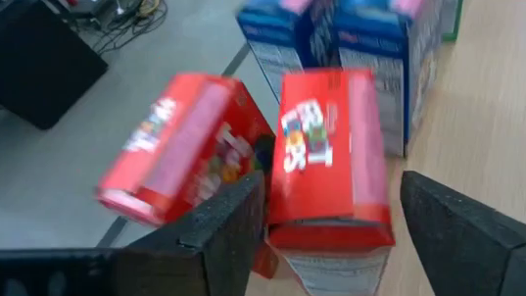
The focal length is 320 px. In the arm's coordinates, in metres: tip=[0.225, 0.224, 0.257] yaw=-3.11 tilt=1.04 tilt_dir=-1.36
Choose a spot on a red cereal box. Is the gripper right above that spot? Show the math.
Red cereal box: at (331, 233)
Going straight down, the gripper lands at: (333, 183)
Gap right in the picture ~ -0.001 m
Gap up in the picture ~ -0.018 m
Picture right, in the arm's axes = (cos(yaw), sin(yaw)) = (cos(-3.11), sin(-3.11)) = (-1.000, -0.032)
Picture up, in the arm's axes = (-sin(yaw), cos(yaw)) = (0.032, -1.000)
Move = gap right * picture right + gap up * picture up = -0.001 * (-1.000, -0.032) + (-0.018) * (0.032, -1.000) = (0.000, 0.018) m
Goal = tip + move = (0.225, 0.224) + (0.000, 0.018) = (0.225, 0.242) m
Distance to move = sqrt(0.000**2 + 0.018**2) = 0.018 m
Lined up (within 0.02 m)? 0.018 < 0.02, so yes
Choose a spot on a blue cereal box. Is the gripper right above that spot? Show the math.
Blue cereal box: at (285, 16)
Going straight down, the gripper lands at: (333, 183)
Gap right in the picture ~ -0.018 m
Gap up in the picture ~ 0.099 m
Picture right, in the arm's axes = (cos(yaw), sin(yaw)) = (cos(-3.11), sin(-3.11)) = (-1.000, -0.032)
Picture up, in the arm's axes = (-sin(yaw), cos(yaw)) = (0.032, -1.000)
Move = gap right * picture right + gap up * picture up = -0.018 * (-1.000, -0.032) + 0.099 * (0.032, -1.000) = (0.021, -0.098) m
Goal = tip + move = (0.225, 0.224) + (0.021, -0.098) = (0.246, 0.126) m
Distance to move = sqrt(0.021**2 + (-0.098)**2) = 0.100 m
Lined up (within 0.02 m)? 0.100 >= 0.02, so no
